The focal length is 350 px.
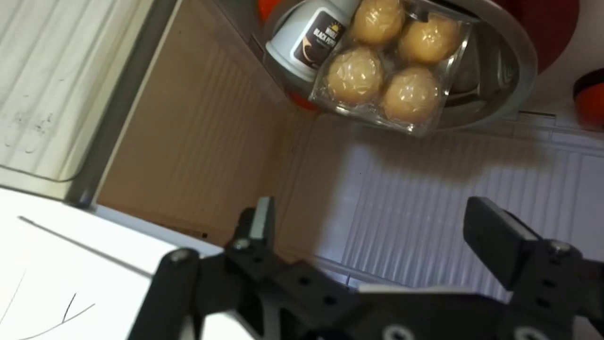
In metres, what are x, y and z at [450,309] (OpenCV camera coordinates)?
(0.038, 0.036, 0.089)

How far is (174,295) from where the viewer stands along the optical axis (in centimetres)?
9.1

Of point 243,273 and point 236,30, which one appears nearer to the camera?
point 243,273

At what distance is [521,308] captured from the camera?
3.14 inches

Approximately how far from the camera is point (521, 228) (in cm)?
12.9

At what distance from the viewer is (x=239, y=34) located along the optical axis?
13.19 inches

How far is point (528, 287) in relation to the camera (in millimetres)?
89

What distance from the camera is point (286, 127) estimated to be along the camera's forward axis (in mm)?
449

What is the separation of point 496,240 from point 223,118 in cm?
27.9

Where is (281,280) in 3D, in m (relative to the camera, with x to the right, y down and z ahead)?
(-0.005, 0.029, 0.091)

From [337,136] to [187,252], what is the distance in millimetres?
351

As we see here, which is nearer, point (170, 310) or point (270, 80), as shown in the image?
point (170, 310)

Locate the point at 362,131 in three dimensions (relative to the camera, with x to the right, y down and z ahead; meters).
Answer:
(0.076, -0.051, 0.441)

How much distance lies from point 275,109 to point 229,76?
0.290 feet

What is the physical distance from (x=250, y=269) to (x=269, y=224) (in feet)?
0.098

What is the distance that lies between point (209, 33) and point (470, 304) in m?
0.299

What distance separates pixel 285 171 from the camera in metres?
0.442

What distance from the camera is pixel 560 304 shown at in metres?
0.083

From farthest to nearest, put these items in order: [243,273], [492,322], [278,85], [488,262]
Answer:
[278,85]
[488,262]
[243,273]
[492,322]

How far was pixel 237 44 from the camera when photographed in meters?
0.340

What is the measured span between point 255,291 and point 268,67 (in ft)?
1.041

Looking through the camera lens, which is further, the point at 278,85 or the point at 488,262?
the point at 278,85

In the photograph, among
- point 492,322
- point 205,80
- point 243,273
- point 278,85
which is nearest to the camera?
point 492,322
